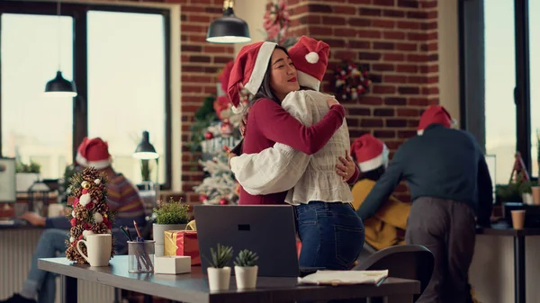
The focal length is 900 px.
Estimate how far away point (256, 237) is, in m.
2.441
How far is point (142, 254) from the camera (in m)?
2.711
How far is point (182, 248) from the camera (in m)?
2.791
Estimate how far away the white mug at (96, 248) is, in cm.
296.7
